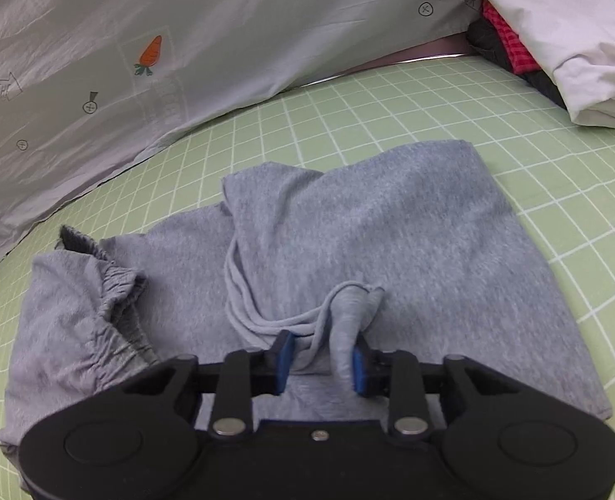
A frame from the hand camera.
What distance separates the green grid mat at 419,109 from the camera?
320 millimetres

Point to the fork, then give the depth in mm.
No fork in view

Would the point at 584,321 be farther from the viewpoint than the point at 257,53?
No

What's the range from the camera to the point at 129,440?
45 millimetres

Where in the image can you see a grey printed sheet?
170,53

